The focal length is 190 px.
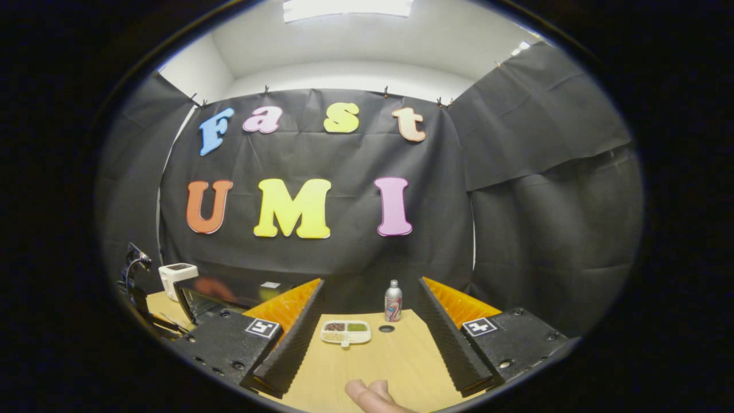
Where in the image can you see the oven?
(229, 295)

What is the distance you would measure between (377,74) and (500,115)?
58.92 inches

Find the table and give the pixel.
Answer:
[390, 361]

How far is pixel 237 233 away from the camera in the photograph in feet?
2.31

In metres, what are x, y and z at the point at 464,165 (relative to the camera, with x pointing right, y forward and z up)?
(0.564, 0.948, 0.297)

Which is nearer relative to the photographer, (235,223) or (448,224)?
(235,223)

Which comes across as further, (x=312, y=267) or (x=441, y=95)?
(x=441, y=95)

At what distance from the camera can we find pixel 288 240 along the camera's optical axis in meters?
0.76

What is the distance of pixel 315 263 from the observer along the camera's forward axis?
2.490 ft

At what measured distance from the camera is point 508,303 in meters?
0.54

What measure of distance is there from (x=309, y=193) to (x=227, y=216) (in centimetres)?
44.5

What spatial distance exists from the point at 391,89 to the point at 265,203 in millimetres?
1184

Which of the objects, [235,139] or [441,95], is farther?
[441,95]

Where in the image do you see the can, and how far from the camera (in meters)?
(393, 301), 0.588 meters

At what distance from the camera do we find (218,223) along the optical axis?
67.9cm

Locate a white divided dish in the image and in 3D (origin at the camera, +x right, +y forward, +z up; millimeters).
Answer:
(345, 331), at (-75, 482, -458)

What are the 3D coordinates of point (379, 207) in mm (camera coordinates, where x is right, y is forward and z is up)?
(52, 856, 14)

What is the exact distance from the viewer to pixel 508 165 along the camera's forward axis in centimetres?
63.1

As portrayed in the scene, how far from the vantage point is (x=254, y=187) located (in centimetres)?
76.5

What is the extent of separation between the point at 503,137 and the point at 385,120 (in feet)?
2.19

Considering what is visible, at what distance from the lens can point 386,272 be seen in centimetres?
81.2
